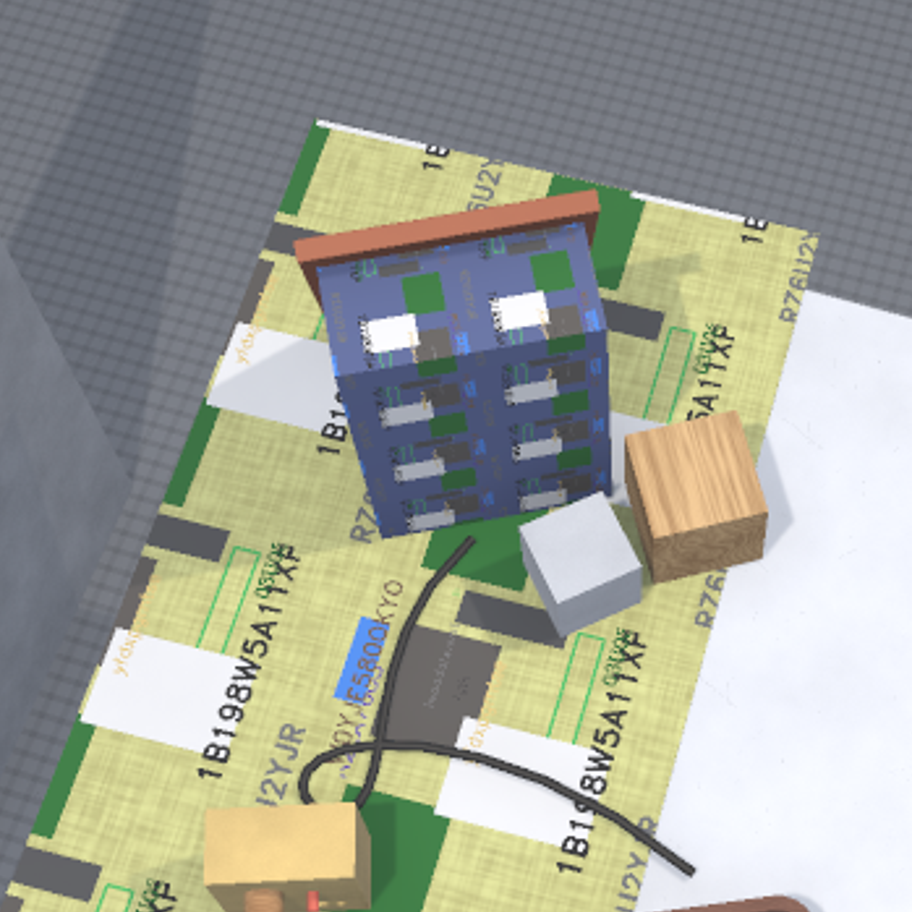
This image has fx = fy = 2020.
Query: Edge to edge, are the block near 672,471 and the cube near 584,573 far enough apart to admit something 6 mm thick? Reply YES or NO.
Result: YES
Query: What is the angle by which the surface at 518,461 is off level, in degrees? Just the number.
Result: 90
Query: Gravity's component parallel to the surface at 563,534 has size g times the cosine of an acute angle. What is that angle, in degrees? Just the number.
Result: 90
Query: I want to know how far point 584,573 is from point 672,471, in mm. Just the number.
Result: 70
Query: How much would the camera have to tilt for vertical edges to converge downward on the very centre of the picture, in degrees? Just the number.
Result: 27
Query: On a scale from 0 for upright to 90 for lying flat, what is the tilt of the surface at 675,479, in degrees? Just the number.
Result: 90
